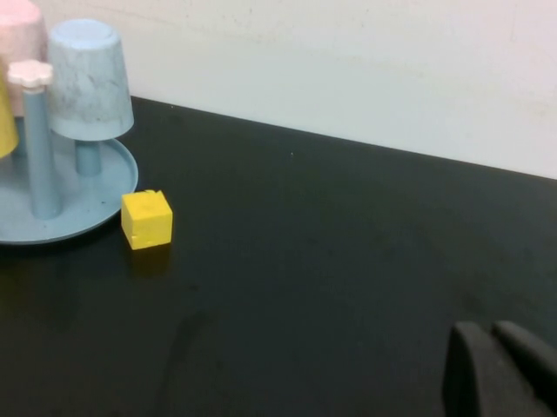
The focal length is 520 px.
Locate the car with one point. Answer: I can't find the car in this picture.
Are the camera and the stand separated by more than 0.73 metres? Reply YES or NO. Answer: NO.
Give me the range from the camera to the point at (540, 243). In meters, please. No need to be exact. Answer: 0.57 metres.
Find the depth of the point at (386, 56). In meters, please. No need to be exact. Answer: 0.59 metres.
